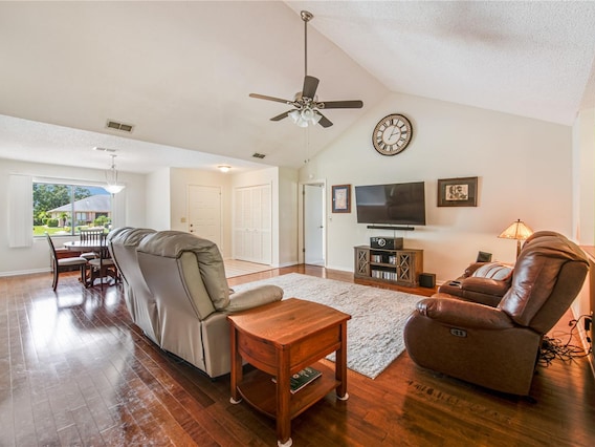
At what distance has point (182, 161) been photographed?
616 cm

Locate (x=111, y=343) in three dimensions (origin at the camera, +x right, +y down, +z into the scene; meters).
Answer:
(-1.80, 1.16, 2.71)

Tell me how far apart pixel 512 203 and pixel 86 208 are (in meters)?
9.04

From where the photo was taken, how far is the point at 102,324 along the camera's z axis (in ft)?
10.5

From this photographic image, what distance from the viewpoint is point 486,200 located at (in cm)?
437

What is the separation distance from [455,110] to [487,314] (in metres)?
3.93

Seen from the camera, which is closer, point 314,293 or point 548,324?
point 548,324

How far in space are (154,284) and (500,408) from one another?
2553 millimetres

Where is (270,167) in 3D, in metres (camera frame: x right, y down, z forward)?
(-0.66, -1.39, 6.88)

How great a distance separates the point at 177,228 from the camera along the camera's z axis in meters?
6.97

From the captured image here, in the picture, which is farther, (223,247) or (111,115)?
(223,247)

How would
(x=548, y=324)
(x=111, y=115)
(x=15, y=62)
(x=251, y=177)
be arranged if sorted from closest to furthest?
(x=548, y=324)
(x=15, y=62)
(x=111, y=115)
(x=251, y=177)

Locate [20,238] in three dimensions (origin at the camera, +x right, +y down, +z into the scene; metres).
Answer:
(-5.85, 0.32, 5.92)

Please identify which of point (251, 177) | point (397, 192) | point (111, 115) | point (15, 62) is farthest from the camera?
point (251, 177)

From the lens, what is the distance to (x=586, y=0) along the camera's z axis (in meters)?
1.52

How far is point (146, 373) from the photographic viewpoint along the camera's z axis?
86.7 inches

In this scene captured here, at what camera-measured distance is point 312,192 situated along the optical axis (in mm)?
7481

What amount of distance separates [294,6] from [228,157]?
335 cm

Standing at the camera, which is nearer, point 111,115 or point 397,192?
point 111,115

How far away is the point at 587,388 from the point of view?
1.95m

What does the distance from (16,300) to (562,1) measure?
262 inches

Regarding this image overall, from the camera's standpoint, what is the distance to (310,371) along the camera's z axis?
1956mm

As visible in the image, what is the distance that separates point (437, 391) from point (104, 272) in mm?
5285
